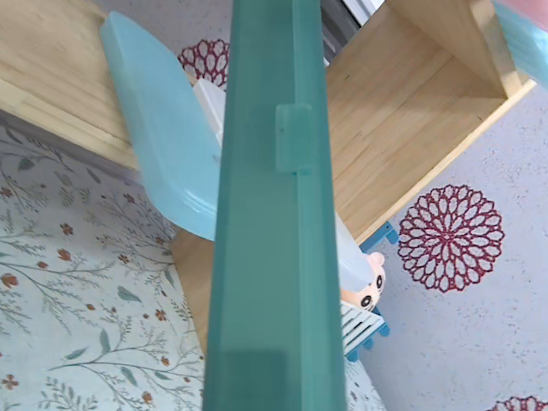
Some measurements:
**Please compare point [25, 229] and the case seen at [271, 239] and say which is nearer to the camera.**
the case seen at [271, 239]

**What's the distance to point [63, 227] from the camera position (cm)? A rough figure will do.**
48 cm, roughly.

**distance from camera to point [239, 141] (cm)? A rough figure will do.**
That's 10 cm.

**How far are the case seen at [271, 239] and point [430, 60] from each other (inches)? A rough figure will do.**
Roughly 17 in in a straight line.

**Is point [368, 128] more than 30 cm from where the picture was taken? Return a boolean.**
true

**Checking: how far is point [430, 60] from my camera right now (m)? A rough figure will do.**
About 0.45 m from the camera.

